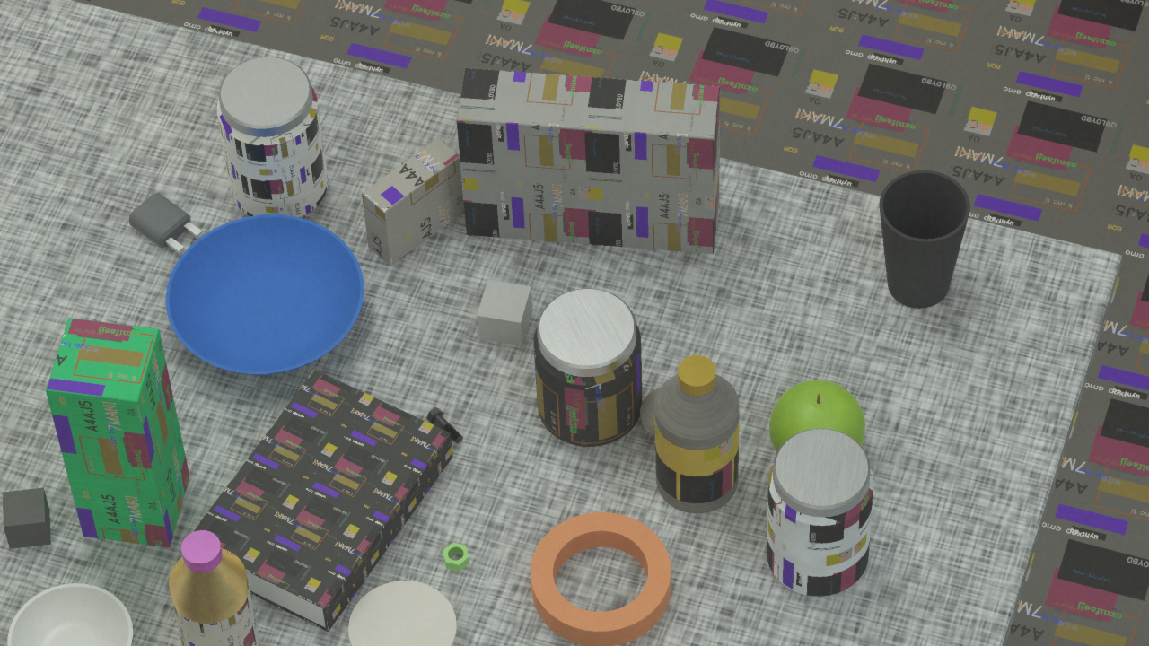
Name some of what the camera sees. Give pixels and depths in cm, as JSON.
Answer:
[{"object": "bolt", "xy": [443, 423], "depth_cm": 297.0}]

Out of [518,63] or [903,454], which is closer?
[903,454]

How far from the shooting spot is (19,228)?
311.6 centimetres

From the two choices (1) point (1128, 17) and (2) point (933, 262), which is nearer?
(2) point (933, 262)

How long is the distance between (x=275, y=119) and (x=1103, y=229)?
1.20 m

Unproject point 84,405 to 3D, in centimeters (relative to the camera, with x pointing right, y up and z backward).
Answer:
(-37.6, -6.4, -276.7)

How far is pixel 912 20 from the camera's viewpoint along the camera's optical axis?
4.06 m

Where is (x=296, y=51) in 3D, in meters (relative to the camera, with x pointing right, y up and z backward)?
(-0.313, 0.306, -4.061)

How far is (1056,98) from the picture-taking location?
3989 mm

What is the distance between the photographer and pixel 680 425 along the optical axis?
2.84 m

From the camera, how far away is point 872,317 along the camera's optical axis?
3.03 metres

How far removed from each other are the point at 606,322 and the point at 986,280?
0.36 m

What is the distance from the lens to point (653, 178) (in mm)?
3002

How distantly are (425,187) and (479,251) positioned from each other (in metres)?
0.08

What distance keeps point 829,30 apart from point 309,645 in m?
1.42

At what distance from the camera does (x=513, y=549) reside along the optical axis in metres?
2.91

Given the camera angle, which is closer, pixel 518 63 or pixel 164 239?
pixel 164 239

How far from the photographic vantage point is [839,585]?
2860 millimetres
